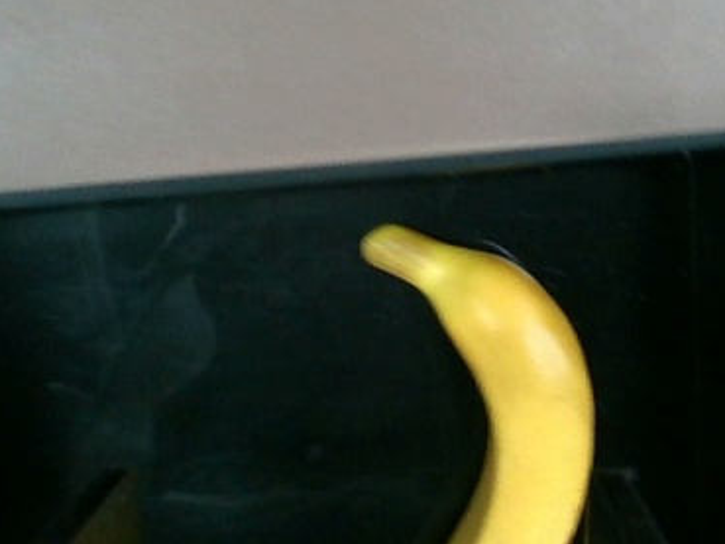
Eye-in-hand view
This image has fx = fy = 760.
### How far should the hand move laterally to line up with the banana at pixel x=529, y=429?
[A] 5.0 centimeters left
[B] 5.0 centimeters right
[B] 5.0 centimeters right

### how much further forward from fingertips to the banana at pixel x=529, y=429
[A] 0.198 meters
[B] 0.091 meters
[B] 0.091 meters

